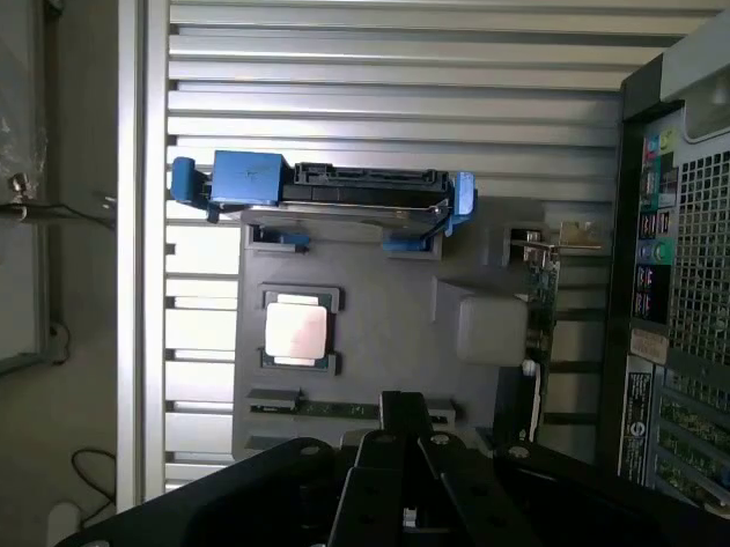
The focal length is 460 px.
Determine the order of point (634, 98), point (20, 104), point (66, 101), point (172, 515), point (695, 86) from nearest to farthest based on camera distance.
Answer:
point (172, 515), point (695, 86), point (634, 98), point (20, 104), point (66, 101)

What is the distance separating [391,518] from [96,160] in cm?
134.6

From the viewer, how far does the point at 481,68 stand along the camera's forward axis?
1.080ft

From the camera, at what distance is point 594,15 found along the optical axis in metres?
0.325

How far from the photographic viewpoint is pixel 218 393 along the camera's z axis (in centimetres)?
34.1

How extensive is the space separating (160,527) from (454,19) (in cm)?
35.4

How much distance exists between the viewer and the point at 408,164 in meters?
0.333

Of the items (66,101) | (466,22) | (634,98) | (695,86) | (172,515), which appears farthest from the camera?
(66,101)

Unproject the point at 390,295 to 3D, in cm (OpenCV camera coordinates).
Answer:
(1.8, 1.6, 32.8)

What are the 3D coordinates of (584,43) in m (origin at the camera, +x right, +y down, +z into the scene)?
(0.158, -0.165, 0.326)

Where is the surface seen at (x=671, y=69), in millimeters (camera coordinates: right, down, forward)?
(176, -117, 260)

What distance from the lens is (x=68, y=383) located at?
1.215 metres

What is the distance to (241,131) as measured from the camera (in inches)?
13.23

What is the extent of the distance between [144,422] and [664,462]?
375mm

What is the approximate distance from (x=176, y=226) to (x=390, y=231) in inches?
7.17

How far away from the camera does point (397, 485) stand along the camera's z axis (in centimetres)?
8.6

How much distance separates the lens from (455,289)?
25.6 cm

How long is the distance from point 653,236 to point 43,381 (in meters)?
1.441

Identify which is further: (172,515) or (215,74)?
(215,74)

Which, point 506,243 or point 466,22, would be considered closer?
point 506,243

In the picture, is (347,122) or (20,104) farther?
(20,104)

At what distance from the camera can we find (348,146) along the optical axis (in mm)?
335

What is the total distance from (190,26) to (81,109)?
105.8cm
